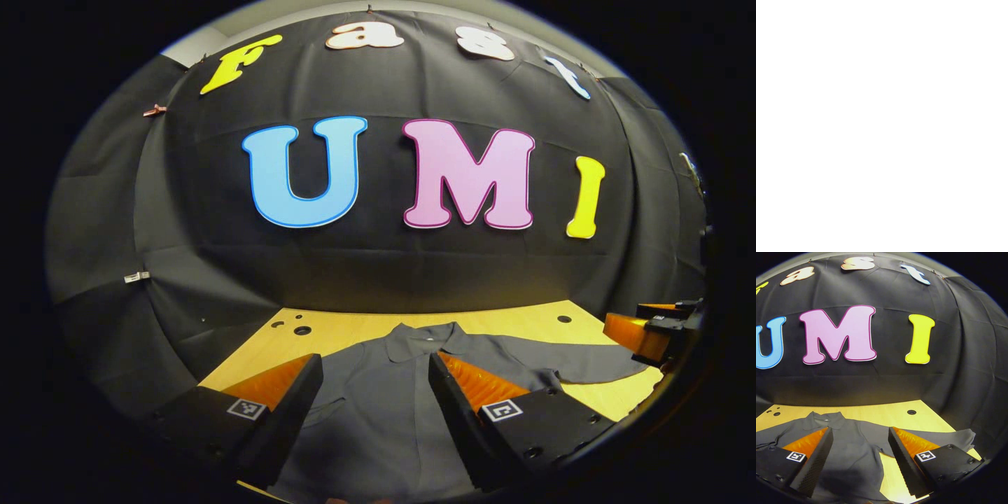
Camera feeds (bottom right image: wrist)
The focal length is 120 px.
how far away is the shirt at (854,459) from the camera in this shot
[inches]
10.8

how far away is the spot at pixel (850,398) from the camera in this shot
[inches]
24.1

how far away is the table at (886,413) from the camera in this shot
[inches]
23.9

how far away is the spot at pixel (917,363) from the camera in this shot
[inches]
24.2

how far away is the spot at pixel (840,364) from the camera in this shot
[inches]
20.0

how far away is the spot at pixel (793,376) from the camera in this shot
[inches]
18.3

